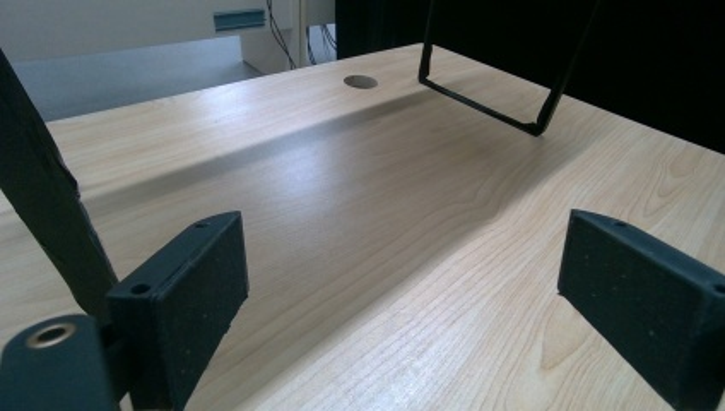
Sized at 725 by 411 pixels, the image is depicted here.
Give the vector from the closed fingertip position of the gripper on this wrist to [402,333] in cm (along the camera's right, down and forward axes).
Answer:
(1.8, 8.0, 14.3)

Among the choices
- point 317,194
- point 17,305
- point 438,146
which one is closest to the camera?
point 17,305

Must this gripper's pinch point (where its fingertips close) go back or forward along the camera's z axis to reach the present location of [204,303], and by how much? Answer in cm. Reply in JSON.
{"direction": "back", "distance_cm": 3.9}

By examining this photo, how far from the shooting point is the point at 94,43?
4.508 feet

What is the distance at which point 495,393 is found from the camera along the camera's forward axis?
22.9cm

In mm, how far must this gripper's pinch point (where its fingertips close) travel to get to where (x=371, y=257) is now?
199

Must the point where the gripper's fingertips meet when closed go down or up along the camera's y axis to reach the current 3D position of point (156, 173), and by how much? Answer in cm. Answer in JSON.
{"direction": "up", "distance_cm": 4.0}

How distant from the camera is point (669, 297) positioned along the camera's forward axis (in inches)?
2.68

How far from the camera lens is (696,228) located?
37.4 centimetres

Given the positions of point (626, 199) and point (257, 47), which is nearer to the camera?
point (626, 199)

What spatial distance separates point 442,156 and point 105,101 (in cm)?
197.3

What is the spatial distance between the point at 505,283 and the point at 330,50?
221.5cm

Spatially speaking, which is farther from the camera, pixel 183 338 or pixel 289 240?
pixel 289 240

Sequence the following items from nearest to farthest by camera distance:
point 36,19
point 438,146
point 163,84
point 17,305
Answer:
point 17,305 → point 438,146 → point 36,19 → point 163,84

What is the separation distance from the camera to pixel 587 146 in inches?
19.46

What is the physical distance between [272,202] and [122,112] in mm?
274

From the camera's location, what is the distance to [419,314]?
26.9 centimetres

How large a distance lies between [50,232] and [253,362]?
0.14 meters

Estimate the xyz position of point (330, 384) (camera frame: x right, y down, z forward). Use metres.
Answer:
(-0.019, 0.109, 0.225)

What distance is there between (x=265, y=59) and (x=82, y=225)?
2.19 meters

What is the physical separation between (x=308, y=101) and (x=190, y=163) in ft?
0.67

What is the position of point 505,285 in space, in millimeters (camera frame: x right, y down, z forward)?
(114, 63, 297)

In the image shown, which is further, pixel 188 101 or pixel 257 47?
pixel 257 47

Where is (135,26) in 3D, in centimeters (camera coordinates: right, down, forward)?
(-87.7, -69.3, 142.4)

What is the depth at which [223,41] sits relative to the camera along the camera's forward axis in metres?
2.62

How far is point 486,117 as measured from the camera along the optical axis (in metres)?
0.54

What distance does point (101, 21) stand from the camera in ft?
4.43
